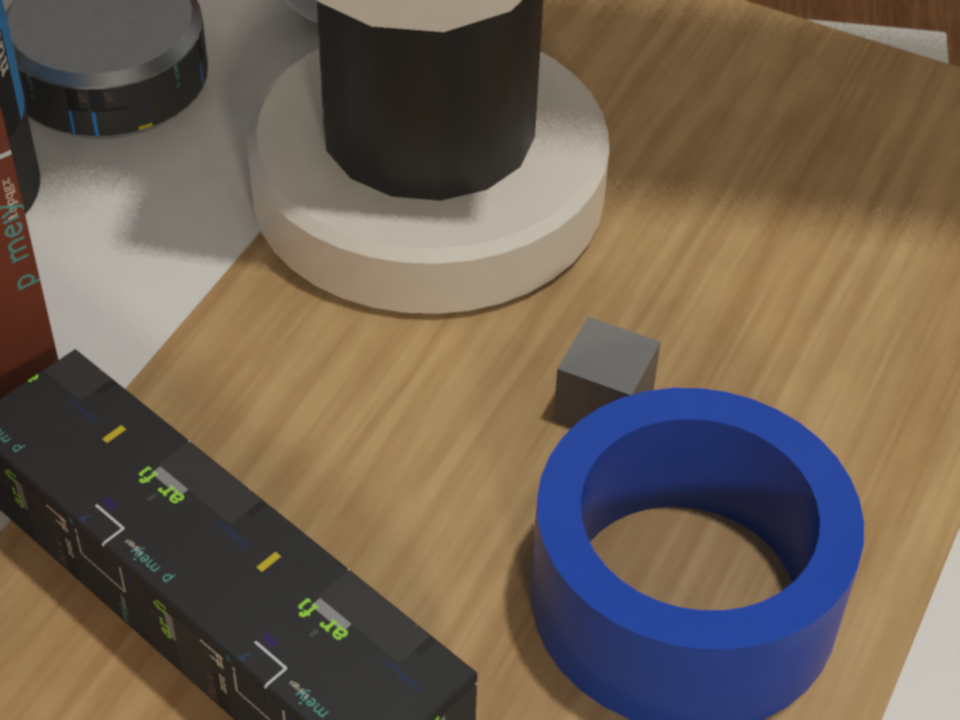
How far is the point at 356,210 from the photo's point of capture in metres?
0.671

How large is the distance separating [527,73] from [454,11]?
76mm

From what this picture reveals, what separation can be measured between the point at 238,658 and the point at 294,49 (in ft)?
1.140

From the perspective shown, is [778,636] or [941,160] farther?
[941,160]

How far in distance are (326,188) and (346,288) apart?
0.039 metres

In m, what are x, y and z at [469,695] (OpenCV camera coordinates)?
(-0.003, 0.101, 0.534)

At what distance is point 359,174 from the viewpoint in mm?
678

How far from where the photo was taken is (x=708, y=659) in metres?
0.532

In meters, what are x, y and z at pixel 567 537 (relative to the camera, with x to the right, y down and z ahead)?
(0.027, 0.056, 0.554)

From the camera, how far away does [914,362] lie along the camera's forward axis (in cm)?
67.2

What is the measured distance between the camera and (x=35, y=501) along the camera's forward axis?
1.905 ft

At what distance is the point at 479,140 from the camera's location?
660 mm

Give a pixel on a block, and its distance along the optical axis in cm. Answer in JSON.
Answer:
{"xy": [602, 370], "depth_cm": 62.8}

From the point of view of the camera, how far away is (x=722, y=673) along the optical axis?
0.538 meters

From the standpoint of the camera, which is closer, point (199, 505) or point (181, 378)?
point (199, 505)

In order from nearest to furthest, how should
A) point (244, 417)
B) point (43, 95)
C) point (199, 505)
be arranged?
1. point (199, 505)
2. point (244, 417)
3. point (43, 95)

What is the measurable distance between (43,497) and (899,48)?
17.47 inches

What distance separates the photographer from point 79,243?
2.316 ft
